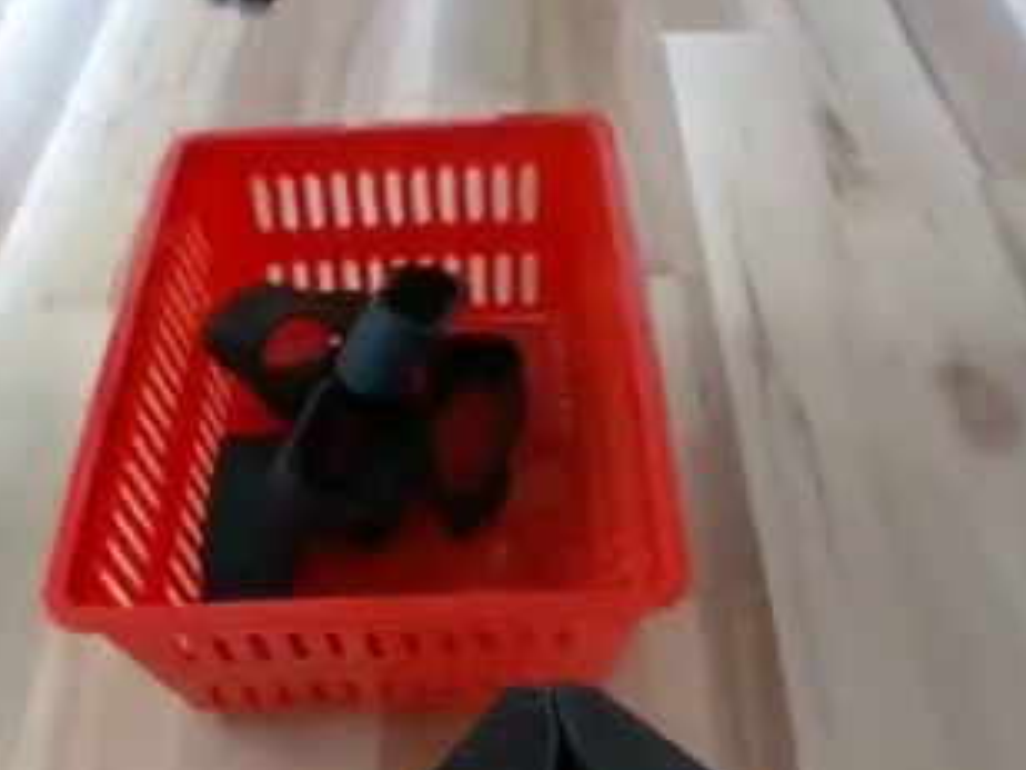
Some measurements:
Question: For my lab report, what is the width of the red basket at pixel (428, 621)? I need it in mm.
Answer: 112 mm

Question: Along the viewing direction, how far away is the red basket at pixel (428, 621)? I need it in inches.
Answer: 7.3 in

